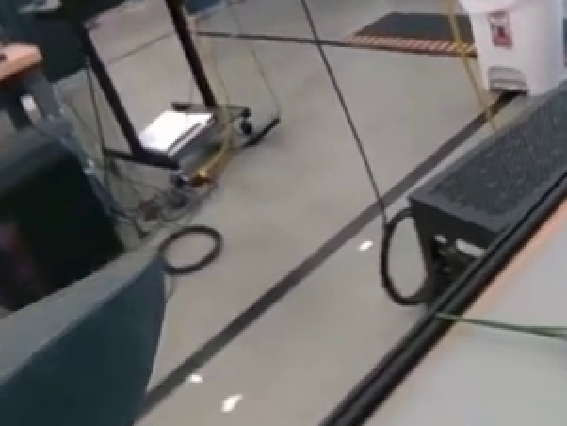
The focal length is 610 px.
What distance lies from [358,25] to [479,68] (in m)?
1.448

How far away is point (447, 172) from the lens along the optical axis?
1.341 meters

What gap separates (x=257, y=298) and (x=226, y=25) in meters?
3.459

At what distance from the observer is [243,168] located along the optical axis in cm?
292.4

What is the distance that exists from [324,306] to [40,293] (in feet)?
3.795

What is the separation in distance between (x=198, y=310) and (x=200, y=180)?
886mm

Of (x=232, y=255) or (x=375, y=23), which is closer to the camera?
(x=232, y=255)

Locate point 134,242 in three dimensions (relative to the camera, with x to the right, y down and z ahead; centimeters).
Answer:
(-63.1, 12.2, 266.5)

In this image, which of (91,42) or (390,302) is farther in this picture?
(91,42)

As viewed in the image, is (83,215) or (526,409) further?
(83,215)

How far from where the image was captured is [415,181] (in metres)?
2.402

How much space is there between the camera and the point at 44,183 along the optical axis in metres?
2.331

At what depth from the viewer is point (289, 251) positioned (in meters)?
2.277

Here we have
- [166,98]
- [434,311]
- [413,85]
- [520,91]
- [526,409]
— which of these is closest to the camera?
[526,409]

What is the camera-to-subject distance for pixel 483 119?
8.729 ft

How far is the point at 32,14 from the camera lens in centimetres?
277.5

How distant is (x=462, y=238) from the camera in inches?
48.11

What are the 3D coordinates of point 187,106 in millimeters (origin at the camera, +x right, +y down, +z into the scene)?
(-516, -578, 3321)

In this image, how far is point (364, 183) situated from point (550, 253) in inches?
73.84

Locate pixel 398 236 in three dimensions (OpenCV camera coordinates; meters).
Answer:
(0.349, 0.070, 1.837)

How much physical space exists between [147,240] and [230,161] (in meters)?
0.624

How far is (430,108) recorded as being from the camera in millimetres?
2892

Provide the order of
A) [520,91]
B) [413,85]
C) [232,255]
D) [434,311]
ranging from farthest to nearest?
1. [413,85]
2. [520,91]
3. [232,255]
4. [434,311]
